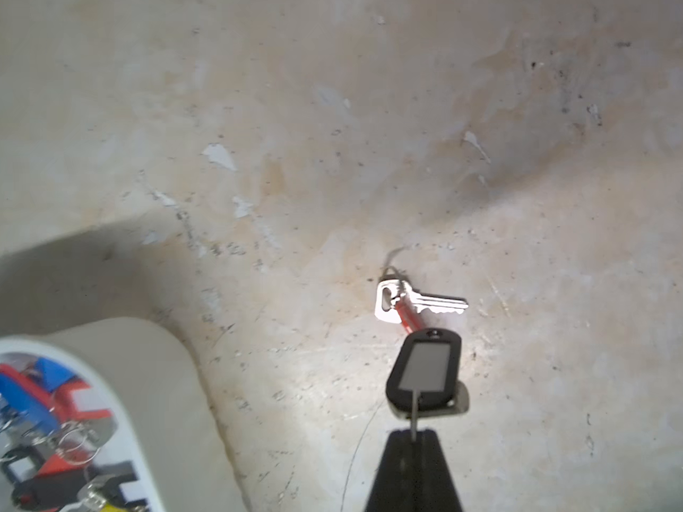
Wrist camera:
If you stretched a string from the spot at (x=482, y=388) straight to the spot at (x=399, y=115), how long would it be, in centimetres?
Straight-line distance, the spot at (x=482, y=388) to the spot at (x=399, y=115): 15.6 centimetres.
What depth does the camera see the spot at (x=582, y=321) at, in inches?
The depth of the spot at (x=582, y=321) is 7.3 inches.
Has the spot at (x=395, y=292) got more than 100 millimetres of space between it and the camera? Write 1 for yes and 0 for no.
1
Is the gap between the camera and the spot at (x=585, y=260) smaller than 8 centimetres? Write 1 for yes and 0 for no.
0
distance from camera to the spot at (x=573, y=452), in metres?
The z-distance from the camera to the spot at (x=573, y=452) is 0.199 metres.
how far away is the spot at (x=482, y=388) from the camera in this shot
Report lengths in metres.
The spot at (x=482, y=388) appears at a camera distance of 0.205 metres.
